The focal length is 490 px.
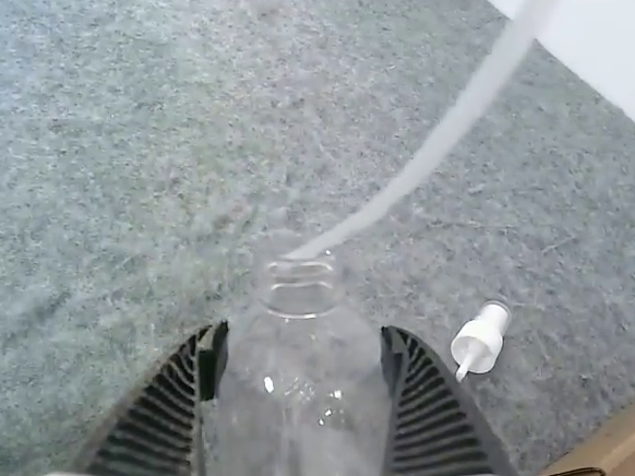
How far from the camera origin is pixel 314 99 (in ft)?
1.107

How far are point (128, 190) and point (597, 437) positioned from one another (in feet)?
0.912

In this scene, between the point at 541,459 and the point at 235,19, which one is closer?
the point at 541,459

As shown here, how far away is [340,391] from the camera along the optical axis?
0.717 ft

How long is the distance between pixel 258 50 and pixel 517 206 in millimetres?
208

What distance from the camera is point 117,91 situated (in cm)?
31.9

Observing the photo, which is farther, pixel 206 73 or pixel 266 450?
pixel 206 73

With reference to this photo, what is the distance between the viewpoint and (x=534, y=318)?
0.276 meters

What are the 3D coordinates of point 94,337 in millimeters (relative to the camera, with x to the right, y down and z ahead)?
(-108, 48, 240)

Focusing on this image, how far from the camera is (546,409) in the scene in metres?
0.251

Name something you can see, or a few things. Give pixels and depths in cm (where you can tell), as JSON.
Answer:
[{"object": "thin white tube", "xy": [438, 138], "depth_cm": 33.5}, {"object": "clear bottle", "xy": [297, 412]}]

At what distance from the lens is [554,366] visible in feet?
0.863

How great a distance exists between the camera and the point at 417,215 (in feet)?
0.984

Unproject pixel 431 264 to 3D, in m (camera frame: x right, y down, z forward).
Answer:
(0.066, 0.016, 0.284)

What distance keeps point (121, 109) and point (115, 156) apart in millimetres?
37

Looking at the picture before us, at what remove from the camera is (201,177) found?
0.294 meters

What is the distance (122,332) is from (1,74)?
7.67 inches
